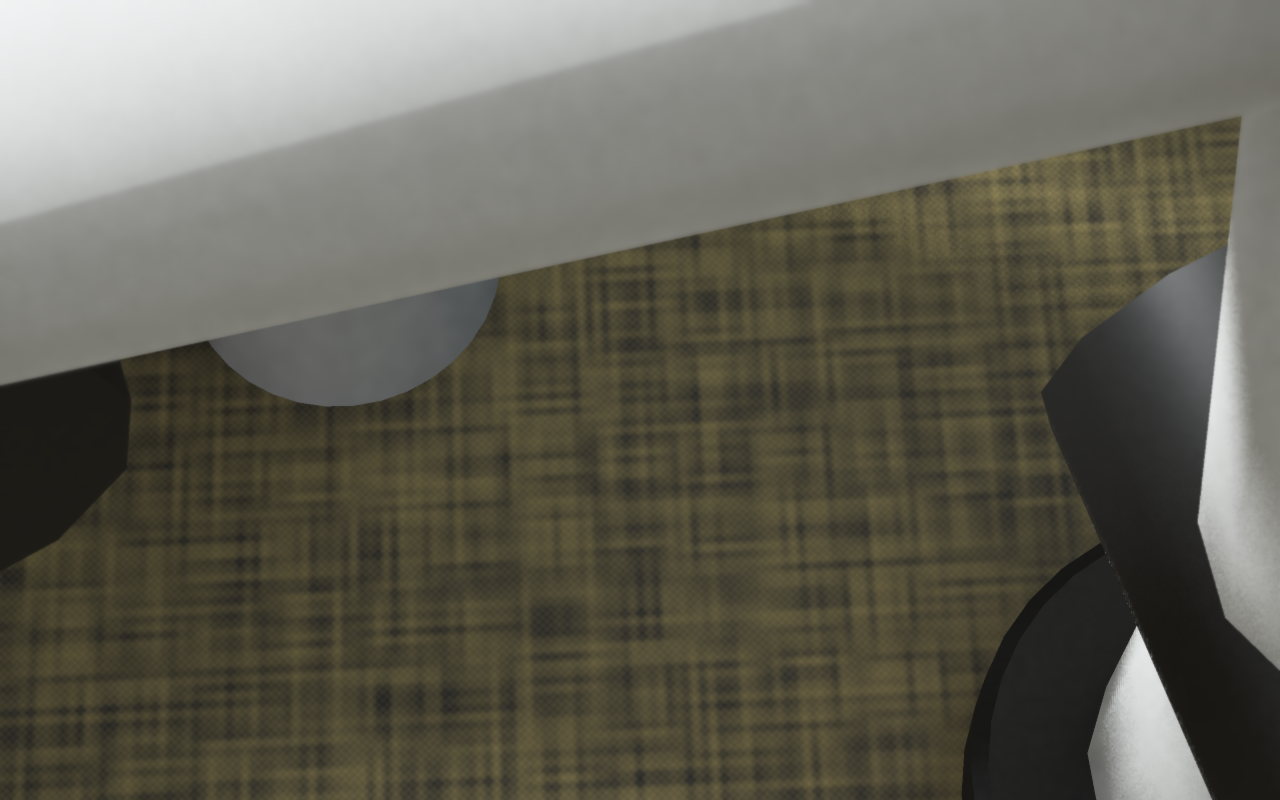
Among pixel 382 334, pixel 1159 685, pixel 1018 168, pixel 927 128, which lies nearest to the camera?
pixel 927 128

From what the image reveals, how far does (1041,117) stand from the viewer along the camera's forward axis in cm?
24.7

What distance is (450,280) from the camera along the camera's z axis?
304 mm

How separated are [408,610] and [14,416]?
0.357 meters

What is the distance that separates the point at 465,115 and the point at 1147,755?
1.220ft

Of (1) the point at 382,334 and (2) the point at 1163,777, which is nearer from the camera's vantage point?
(2) the point at 1163,777

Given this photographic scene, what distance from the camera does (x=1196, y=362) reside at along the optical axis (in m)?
0.493

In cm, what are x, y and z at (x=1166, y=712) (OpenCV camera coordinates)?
(11.2, 6.6, 56.8)

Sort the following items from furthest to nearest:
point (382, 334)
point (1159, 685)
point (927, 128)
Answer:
point (382, 334), point (1159, 685), point (927, 128)

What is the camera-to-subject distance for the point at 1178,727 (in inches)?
22.26

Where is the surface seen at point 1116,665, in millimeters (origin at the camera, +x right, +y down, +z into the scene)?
(121, 67, 678)

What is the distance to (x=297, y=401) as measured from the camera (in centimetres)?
74.7

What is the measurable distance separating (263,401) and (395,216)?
1.548ft

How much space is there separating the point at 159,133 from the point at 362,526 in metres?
0.453

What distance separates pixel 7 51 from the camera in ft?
0.951

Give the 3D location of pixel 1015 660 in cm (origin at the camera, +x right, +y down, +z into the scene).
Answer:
(9.5, 6.6, 67.9)

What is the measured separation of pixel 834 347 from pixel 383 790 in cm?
17.5

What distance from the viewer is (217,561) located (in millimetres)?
731

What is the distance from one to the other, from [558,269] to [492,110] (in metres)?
0.498

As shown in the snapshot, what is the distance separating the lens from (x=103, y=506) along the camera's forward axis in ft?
2.419

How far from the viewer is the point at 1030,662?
0.678 m

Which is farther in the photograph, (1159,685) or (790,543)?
(790,543)

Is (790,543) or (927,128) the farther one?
(790,543)
